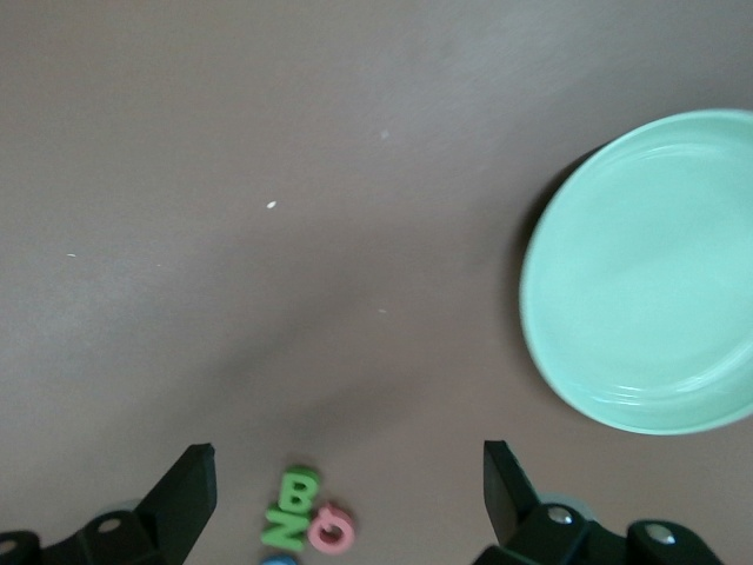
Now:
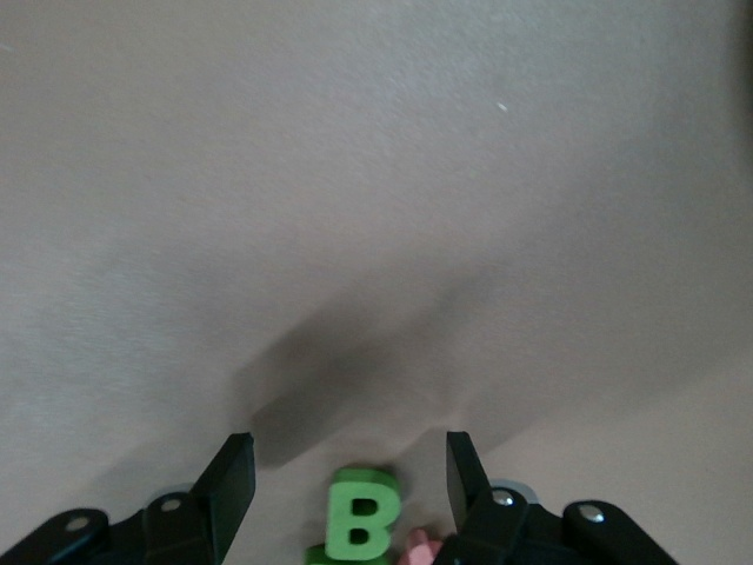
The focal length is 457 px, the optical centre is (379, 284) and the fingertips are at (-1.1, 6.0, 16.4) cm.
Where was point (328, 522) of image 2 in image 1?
[281, 492]
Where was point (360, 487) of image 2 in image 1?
[298, 477]
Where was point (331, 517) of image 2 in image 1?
[283, 490]
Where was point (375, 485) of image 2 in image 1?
[306, 477]
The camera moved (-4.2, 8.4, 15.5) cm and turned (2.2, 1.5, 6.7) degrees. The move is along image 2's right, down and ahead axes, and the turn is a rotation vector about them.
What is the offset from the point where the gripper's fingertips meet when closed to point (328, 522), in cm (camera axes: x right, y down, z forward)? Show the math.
Same point in image 1: (281, 492)
Lens distortion: small
Without the rotation = (281, 492) rotated by (-2.2, -1.5, -6.7) degrees = (293, 526)
Shift in x = 293 - 328 = -35 px
Pixels from centre = 293 - 379 = -86 px
Depth = (focal length * move right - pixels from centre * move ahead) / shift = (457 * (-4.2) - (-86) * 15.5) / (-35) = (-1919.4 - (-1333)) / (-35) = -586.4 / (-35) = 16.8 cm
Right of the camera = (x - centre x) * depth / focal length = (328 - 379) * 16.8 / 457 = -1.9 cm
Down from the camera = (y - centre y) * depth / focal length = (522 - 284) * 16.8 / 457 = 8.7 cm
Offset = (right, down, depth) - fingertips = (-1.9, 8.7, 16.8) - (-1.1, 6.0, 16.4) = (-0.8, 2.7, 0.4) cm
Between the fingers? no
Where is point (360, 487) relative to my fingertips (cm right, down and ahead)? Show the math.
Same point in image 1: (298, 477)
Lens distortion: small
Without the rotation = (298, 477) rotated by (-2.2, -1.5, -6.7) degrees = (309, 508)
Shift in x = 309 - 360 = -51 px
Pixels from centre = 309 - 379 = -70 px
Depth = (focal length * move right - pixels from centre * move ahead) / shift = (457 * (-4.2) - (-70) * 15.5) / (-51) = (-1919.4 - (-1085)) / (-51) = -834.4 / (-51) = 16.4 cm
Right of the camera = (x - centre x) * depth / focal length = (360 - 379) * 16.4 / 457 = -0.7 cm
Down from the camera = (y - centre y) * depth / focal length = (487 - 284) * 16.4 / 457 = 7.3 cm
Offset = (right, down, depth) - fingertips = (-0.7, 7.3, 16.4) - (-1.1, 6.0, 16.4) = (0.4, 1.3, 0.0) cm
Between the fingers? maybe
